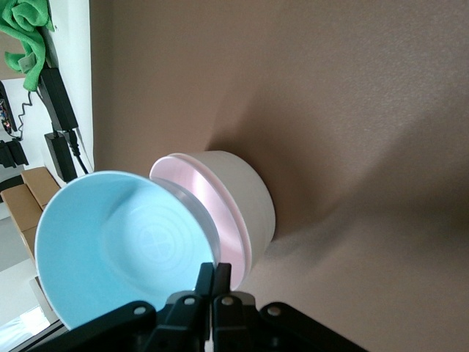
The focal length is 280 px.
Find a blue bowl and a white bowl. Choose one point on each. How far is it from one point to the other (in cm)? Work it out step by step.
Blue bowl: at (117, 246), depth ~ 20.0 cm
White bowl: at (253, 196), depth ~ 20.7 cm
Offset in the image plane ~ 10.2 cm
Depth offset = 20.7 - 20.0 = 0.7 cm
Straight-line distance = sqrt(offset in the image plane**2 + depth offset**2) = sqrt(10.2**2 + 0.7**2) = 10.2 cm
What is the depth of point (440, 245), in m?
0.153
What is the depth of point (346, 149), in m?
0.171
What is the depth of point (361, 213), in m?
0.179
